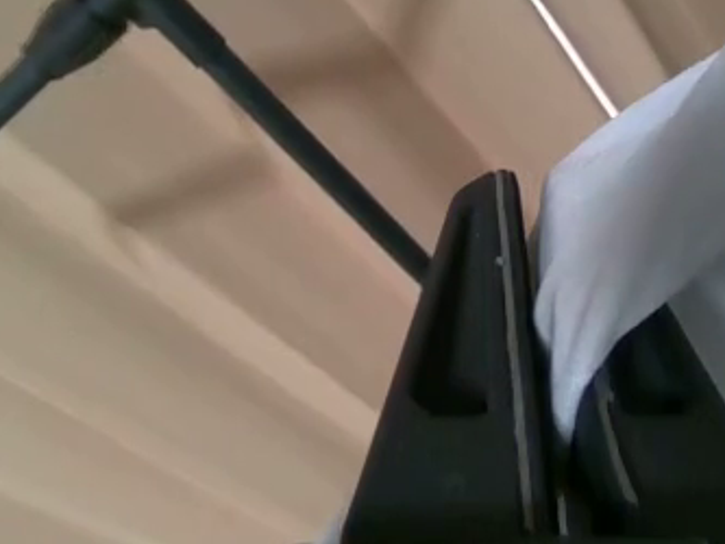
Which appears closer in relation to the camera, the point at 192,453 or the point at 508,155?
the point at 508,155

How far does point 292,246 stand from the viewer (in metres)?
0.77

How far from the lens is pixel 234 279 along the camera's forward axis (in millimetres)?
805

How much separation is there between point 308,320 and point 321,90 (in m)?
0.30

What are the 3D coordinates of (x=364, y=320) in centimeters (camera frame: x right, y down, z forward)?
(0.5, 5.6, 82.9)

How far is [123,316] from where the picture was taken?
854 mm

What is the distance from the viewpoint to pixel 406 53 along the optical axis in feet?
2.00

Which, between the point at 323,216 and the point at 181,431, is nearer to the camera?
the point at 323,216

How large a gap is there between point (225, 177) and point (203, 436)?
16.04 inches

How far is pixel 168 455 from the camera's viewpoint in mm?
1007

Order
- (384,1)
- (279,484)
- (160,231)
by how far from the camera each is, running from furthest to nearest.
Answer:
(279,484)
(160,231)
(384,1)

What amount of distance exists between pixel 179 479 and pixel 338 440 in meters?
0.24

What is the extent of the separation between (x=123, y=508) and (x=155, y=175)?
1.875 ft

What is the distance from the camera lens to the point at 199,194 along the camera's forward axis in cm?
73.7

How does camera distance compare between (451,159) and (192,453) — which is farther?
(192,453)

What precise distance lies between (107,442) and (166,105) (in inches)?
20.31

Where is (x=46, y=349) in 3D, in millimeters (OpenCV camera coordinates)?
(-364, 89, 901)

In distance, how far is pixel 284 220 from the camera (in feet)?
2.46

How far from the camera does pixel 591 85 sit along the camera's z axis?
608 mm

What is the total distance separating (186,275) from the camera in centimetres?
80.9

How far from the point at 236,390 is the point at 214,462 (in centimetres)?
15.0

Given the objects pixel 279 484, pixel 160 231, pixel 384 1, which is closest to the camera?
pixel 384 1

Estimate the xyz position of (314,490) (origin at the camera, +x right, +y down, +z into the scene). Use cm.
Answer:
(-6.3, 30.9, 104.0)
